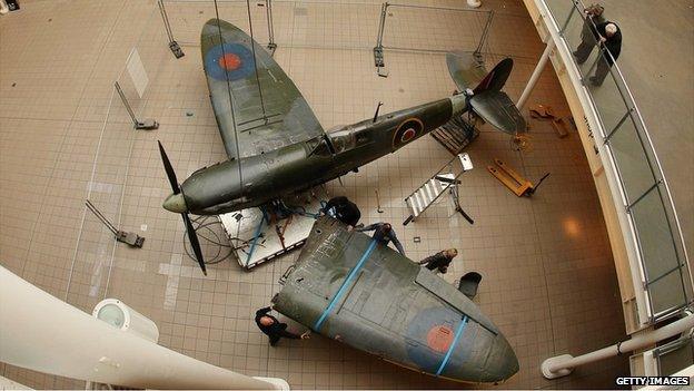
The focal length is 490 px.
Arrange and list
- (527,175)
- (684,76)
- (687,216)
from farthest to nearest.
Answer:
(527,175)
(684,76)
(687,216)

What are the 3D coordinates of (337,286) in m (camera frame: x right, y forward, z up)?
(-0.15, 7.99, -1.49)

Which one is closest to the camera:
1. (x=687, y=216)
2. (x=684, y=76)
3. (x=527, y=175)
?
(x=687, y=216)

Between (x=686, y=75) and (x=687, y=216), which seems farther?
(x=686, y=75)

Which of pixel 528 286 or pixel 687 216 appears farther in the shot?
pixel 528 286

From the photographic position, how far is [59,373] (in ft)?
9.94

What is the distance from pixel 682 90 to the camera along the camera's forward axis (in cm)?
836

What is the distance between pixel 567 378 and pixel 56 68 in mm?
13313

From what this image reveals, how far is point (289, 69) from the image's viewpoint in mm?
12062

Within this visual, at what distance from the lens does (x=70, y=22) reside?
1301cm

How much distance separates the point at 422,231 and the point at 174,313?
16.5ft

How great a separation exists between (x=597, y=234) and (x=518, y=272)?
202 cm

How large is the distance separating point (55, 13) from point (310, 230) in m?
9.97

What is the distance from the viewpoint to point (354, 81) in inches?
472

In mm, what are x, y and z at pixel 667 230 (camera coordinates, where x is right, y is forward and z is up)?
(4045, 6152, -435)

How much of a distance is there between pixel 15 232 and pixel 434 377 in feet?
28.3

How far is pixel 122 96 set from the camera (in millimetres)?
10609

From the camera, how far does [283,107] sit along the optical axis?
32.9 feet

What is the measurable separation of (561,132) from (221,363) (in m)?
8.90

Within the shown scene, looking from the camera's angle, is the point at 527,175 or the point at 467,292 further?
the point at 527,175

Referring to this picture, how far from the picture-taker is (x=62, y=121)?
11188 millimetres

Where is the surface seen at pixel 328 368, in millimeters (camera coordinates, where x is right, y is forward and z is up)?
(-323, 8586, -3033)

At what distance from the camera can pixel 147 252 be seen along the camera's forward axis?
9539 mm
